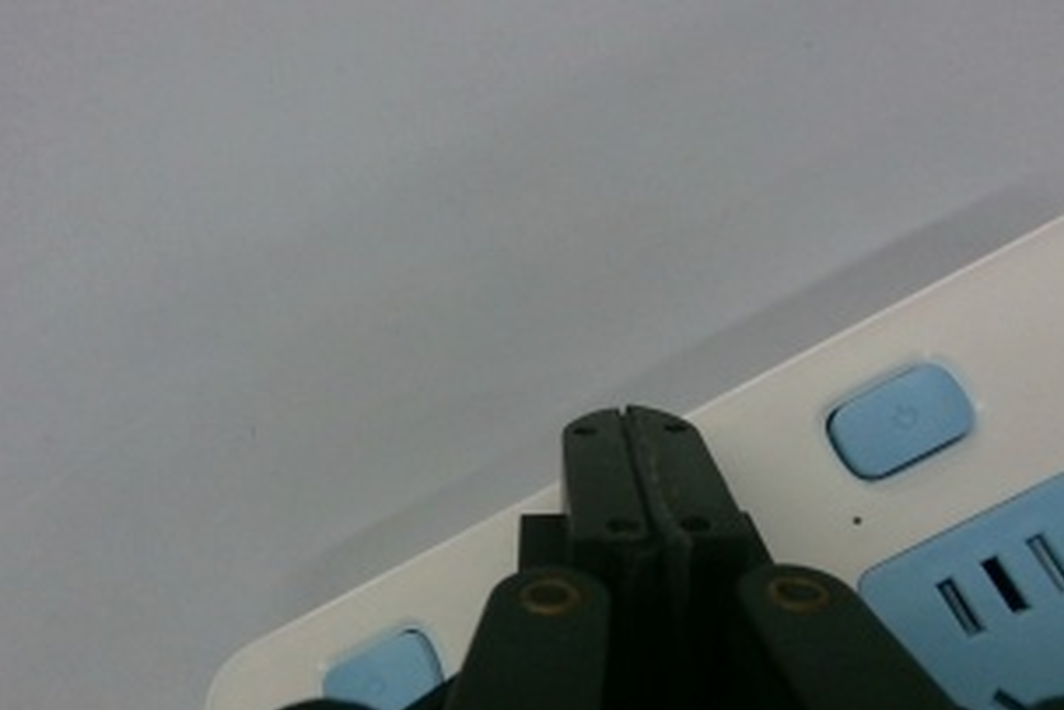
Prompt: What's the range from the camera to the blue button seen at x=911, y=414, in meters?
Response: 0.104 m

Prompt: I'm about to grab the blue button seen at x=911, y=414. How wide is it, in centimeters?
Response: 1.1 cm

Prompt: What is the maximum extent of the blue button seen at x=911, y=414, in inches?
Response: 0.7 in

